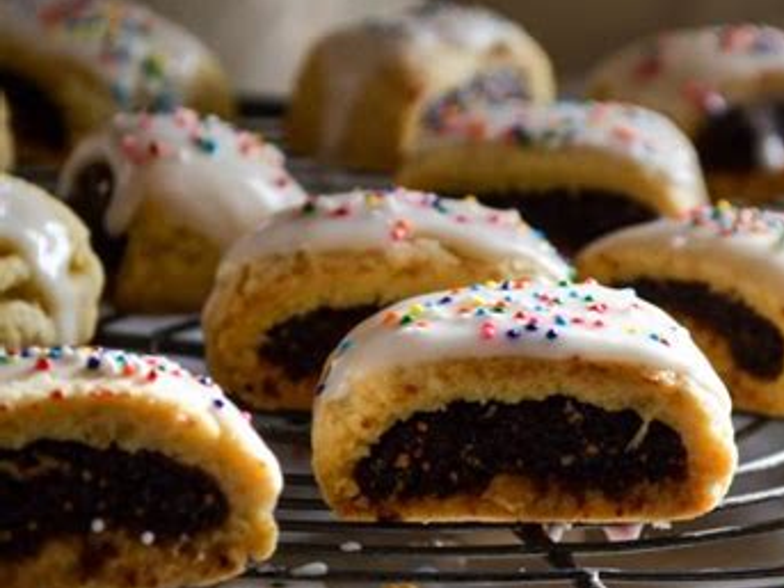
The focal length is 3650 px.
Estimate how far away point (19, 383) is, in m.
0.411
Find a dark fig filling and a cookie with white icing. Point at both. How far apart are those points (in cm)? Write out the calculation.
Dark fig filling: at (520, 449), depth ≈ 44.3 cm
Cookie with white icing: at (520, 410), depth ≈ 44.1 cm
Difference in the image plane ≈ 0.5 cm
Depth difference = 44.3 − 44.1 = 0.2 cm
Distance = √(difference in the image plane² + depth difference²) = √(0.5² + 0.2²) = 0.5 cm
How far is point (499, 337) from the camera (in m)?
0.437
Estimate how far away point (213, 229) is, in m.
0.530
